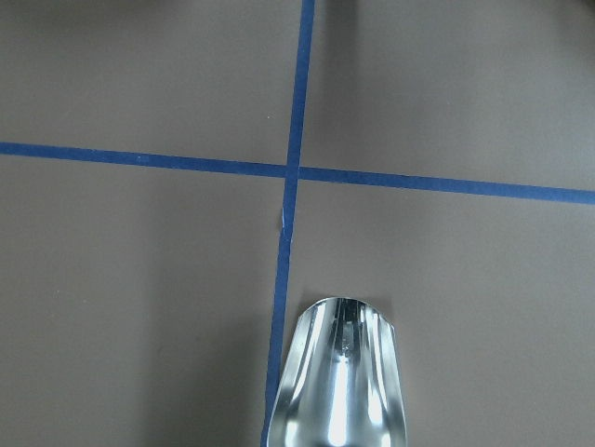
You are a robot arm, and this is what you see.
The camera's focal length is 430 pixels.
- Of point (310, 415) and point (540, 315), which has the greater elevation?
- Point (310, 415)
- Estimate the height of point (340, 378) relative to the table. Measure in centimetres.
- 2.1 cm
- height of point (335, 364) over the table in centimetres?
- 1.9 cm
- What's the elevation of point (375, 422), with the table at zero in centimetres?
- 2.5 cm
